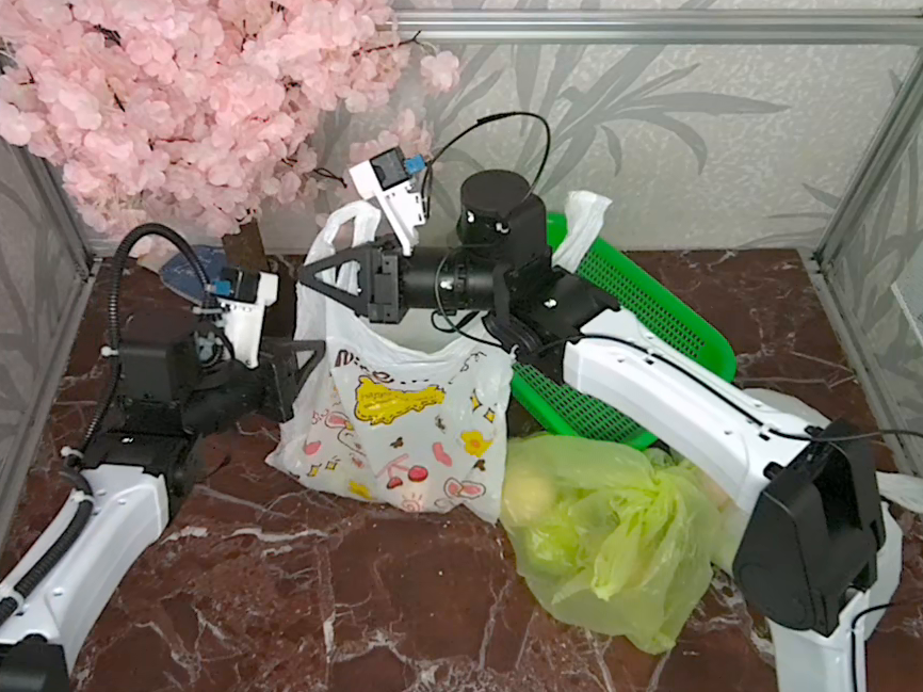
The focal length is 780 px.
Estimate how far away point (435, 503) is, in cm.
90.6
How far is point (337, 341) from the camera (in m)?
0.764
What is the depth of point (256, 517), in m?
0.954
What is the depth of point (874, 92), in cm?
106.2
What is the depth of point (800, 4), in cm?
97.2
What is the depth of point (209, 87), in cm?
78.4
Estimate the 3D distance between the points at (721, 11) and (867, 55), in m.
0.214
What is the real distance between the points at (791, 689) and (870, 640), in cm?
28.2
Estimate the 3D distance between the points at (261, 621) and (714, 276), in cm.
82.2
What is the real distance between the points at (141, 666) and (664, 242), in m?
0.955
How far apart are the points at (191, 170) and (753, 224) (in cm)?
87.5
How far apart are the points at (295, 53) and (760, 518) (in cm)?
56.2
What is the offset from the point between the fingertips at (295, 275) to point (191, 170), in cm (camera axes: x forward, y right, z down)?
9.8, -12.5, -11.6
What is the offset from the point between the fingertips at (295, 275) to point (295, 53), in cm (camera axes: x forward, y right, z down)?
2.1, -0.3, -21.1
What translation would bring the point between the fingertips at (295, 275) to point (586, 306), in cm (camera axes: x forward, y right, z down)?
-8.9, 24.9, 3.0
